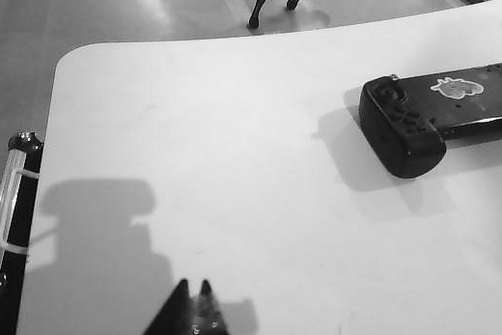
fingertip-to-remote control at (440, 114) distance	38.0 centimeters
